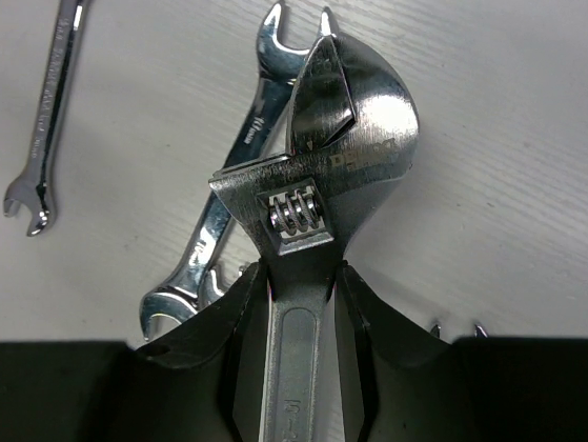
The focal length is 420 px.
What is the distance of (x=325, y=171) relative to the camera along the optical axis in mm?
126

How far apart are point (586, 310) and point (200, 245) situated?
0.16m

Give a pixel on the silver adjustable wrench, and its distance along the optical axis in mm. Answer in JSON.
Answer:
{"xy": [339, 139], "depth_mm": 122}

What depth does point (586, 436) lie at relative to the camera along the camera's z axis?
0.03 meters

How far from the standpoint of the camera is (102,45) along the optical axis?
0.624ft

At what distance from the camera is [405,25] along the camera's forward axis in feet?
0.51

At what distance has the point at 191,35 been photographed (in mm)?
178

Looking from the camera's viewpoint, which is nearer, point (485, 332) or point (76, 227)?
point (485, 332)

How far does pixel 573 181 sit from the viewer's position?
0.492 ft

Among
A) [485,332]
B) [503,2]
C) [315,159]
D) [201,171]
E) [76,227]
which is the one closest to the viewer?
[315,159]

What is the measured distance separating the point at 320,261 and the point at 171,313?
0.10 m

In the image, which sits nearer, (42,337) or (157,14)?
(157,14)

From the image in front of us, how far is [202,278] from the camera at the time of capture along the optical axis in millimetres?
198

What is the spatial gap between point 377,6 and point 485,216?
0.300 ft

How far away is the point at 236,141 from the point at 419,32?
8.5 centimetres

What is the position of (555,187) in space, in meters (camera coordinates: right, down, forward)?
(0.098, -0.012, 0.152)

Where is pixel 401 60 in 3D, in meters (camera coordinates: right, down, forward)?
(0.041, -0.062, 0.158)

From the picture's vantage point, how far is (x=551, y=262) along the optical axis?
0.16 metres
